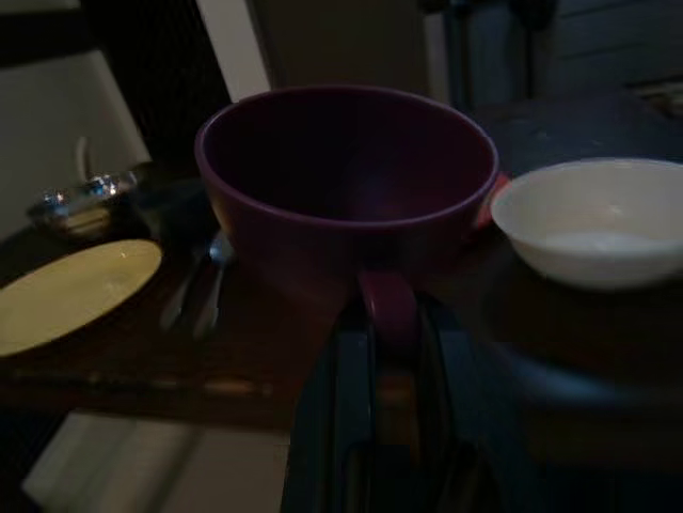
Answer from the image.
From the viewpoint of this photo, the point at (227, 403) is 0.299 meters away.
In camera coordinates, the point at (310, 184) has a depth of 0.174 meters.
Checking the point at (94, 366) against the point at (477, 315), the one with less depth is the point at (477, 315).
The camera is separated from the point at (165, 239) by 0.503 meters.
The point at (93, 490) lies at roughly 1.008 meters from the camera.
From the point at (477, 315) to the point at (159, 410) it is 0.243 meters.
The point at (159, 410) lies at roughly 0.321 meters from the camera.
